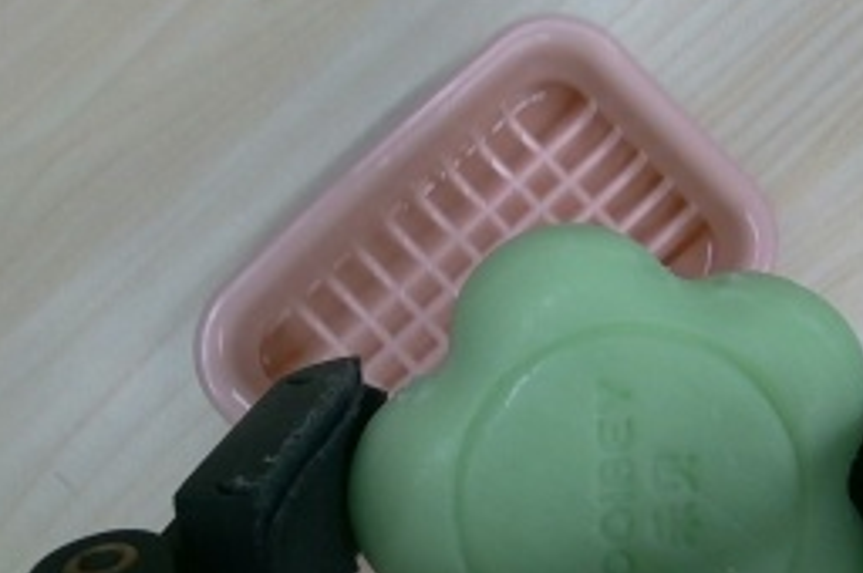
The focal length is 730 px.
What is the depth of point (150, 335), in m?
0.193
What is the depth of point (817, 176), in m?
0.201
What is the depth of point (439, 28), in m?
0.200
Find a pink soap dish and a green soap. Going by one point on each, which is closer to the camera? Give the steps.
Pink soap dish: at (547, 139), depth ≈ 18.4 cm
Green soap: at (601, 507), depth ≈ 7.9 cm
Compare the depths: 7.9 < 18.4
Closer to the camera: green soap
